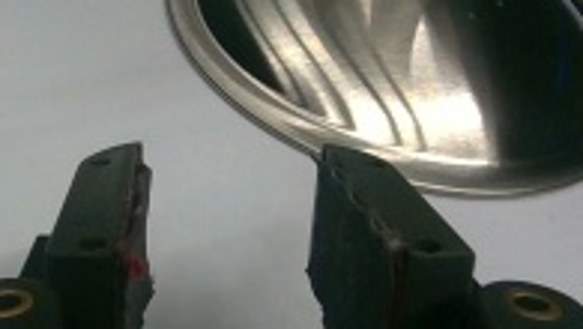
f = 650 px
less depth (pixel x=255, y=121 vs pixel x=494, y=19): pixel x=255, y=121
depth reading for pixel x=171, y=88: 172 mm
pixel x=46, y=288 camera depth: 66 mm
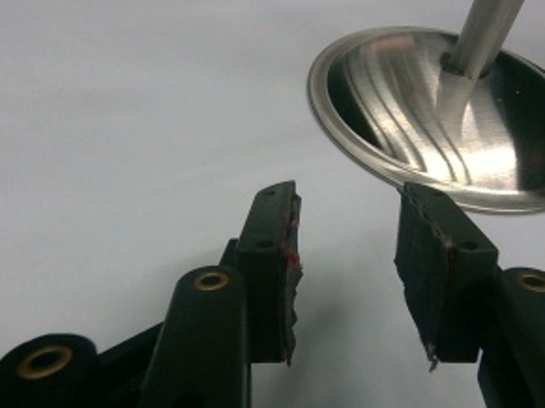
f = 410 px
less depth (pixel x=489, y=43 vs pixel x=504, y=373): pixel x=504, y=373
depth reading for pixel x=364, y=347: 117 mm
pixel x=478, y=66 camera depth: 168 mm
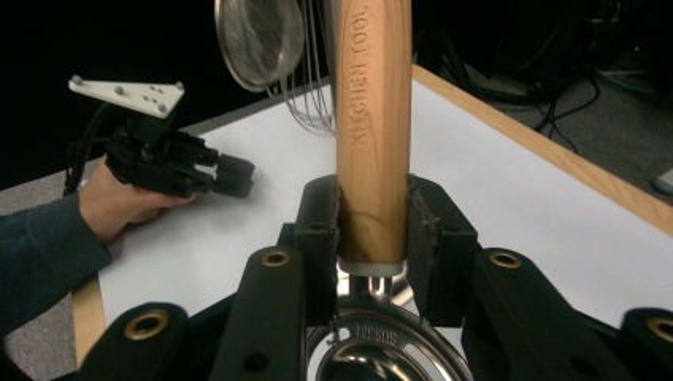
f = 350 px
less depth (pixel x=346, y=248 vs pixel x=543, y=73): pixel x=346, y=248
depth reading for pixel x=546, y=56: 1374 mm
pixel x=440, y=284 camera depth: 77 mm
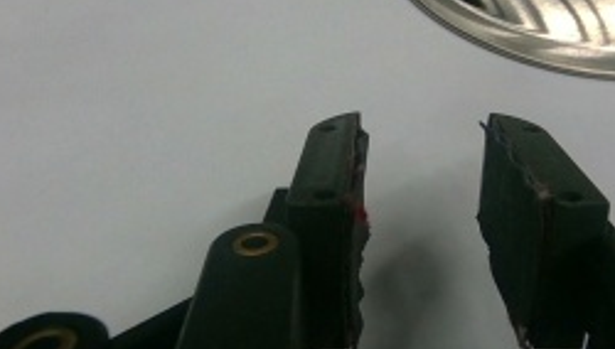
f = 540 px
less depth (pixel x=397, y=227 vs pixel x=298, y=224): pixel x=298, y=224
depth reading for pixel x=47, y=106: 155 mm
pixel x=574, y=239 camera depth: 66 mm
